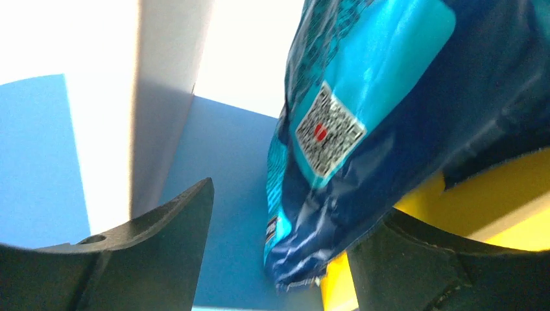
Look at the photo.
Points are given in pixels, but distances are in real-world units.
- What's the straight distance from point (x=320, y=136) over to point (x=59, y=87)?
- That's roughly 233 millimetres.
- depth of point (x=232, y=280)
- Point (x=232, y=280) sits about 178 millimetres away.
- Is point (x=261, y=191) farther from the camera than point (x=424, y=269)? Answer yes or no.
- Yes
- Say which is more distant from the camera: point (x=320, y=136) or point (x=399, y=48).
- The more distant is point (x=320, y=136).
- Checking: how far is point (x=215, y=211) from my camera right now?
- Point (x=215, y=211) sits about 206 millimetres away.
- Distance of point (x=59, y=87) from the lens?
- It's roughly 225 millimetres from the lens.
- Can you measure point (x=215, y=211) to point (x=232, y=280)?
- roughly 51 millimetres
